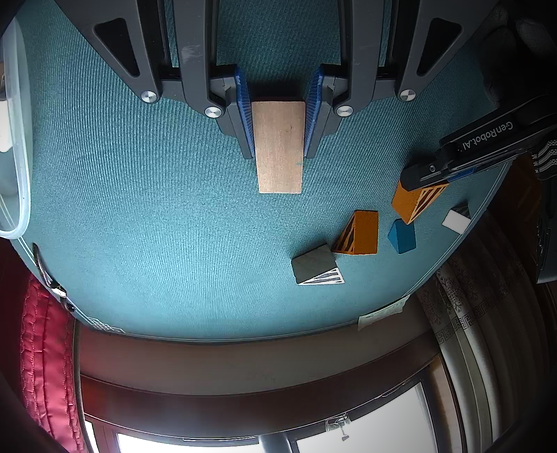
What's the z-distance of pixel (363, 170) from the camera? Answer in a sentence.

As far as I can tell, pixel (363, 170) is 15.9 cm from the camera.

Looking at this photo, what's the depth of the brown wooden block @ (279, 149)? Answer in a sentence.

The photo places the brown wooden block @ (279, 149) at a depth of 11.6 cm.

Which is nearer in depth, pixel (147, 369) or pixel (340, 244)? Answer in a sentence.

Of pixel (147, 369) and pixel (340, 244), nearest the camera position is pixel (340, 244).

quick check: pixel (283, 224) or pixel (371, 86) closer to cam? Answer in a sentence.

In the comparison between pixel (283, 224) and pixel (371, 86), the closer to the camera is pixel (371, 86).

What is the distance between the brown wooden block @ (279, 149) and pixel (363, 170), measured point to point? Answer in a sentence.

The distance separating the brown wooden block @ (279, 149) and pixel (363, 170) is roughly 8.0 cm.

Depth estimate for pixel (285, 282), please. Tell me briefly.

The photo places pixel (285, 282) at a depth of 24.5 cm.

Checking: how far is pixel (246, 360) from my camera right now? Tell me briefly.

Pixel (246, 360) is at a depth of 38.8 cm.

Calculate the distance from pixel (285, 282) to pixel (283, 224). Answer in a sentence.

The direct distance between pixel (285, 282) and pixel (283, 224) works out to 9.9 cm.

